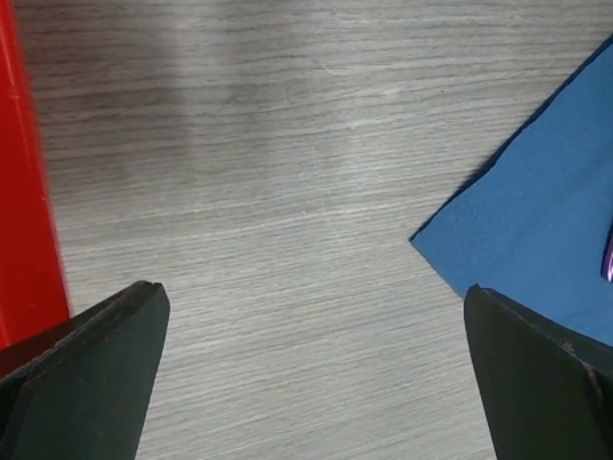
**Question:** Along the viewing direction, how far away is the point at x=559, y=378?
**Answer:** 9.1 cm

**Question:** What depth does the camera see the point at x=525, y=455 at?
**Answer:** 10.5 cm

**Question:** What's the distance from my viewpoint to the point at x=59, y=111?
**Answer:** 16.7 cm

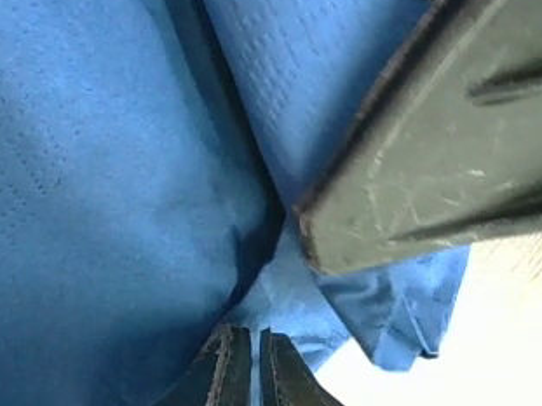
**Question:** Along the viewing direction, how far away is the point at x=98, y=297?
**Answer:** 12.0 cm

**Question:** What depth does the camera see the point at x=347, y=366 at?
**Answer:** 18.9 cm

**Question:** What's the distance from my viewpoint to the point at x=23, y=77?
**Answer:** 10.0 cm

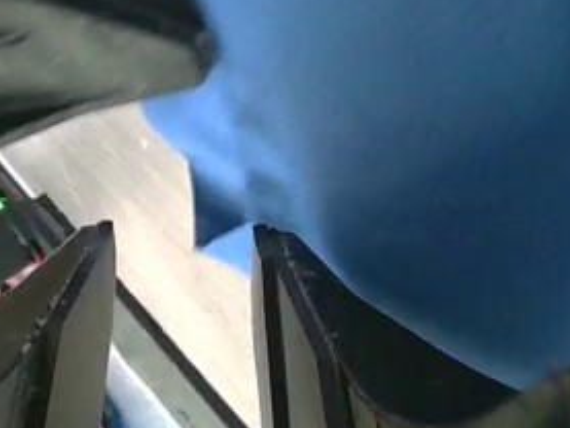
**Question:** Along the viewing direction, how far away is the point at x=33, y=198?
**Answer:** 51.8 cm

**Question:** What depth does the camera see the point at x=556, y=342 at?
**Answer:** 12.7 cm

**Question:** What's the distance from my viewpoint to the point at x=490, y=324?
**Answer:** 13.6 cm

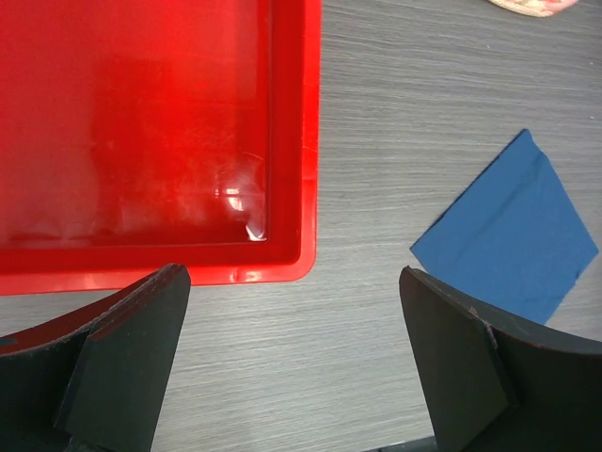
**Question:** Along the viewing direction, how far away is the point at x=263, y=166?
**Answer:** 33.4 cm

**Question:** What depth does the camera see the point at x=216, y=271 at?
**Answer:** 25.4 cm

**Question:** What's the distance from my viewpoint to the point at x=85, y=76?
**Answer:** 28.8 cm

